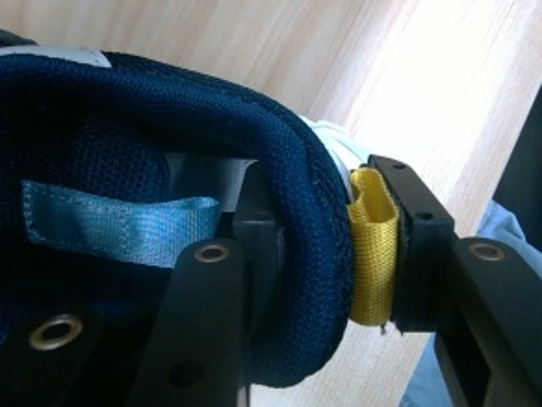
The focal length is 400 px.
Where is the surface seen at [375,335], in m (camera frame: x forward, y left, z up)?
(0.208, -0.055, -0.069)

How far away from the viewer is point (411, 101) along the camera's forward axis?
21.0 cm

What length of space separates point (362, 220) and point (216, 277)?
0.04m

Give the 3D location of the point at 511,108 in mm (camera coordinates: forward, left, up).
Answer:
(214, -134, 53)

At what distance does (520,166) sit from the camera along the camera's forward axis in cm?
26.3

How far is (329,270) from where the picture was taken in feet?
0.27

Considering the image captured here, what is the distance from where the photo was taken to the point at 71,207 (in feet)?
0.34

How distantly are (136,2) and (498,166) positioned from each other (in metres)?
0.21

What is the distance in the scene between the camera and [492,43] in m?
0.21

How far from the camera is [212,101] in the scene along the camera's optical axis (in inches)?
3.67

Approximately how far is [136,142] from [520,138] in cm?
26.3

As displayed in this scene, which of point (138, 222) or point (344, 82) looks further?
point (344, 82)

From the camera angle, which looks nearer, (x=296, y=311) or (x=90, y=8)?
(x=296, y=311)

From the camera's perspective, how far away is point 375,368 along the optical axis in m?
0.21

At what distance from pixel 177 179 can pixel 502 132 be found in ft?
0.61

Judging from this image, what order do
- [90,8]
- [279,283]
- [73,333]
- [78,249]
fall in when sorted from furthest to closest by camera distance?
[90,8] → [78,249] → [279,283] → [73,333]

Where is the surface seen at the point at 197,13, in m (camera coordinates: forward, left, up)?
(0.204, 0.037, 0.096)

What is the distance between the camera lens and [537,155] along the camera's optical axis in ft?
0.84

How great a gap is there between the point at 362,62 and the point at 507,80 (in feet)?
0.27

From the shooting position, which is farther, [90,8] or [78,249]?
[90,8]

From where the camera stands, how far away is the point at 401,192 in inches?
3.63

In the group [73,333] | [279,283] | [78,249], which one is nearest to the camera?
[73,333]

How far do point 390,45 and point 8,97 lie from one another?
179mm
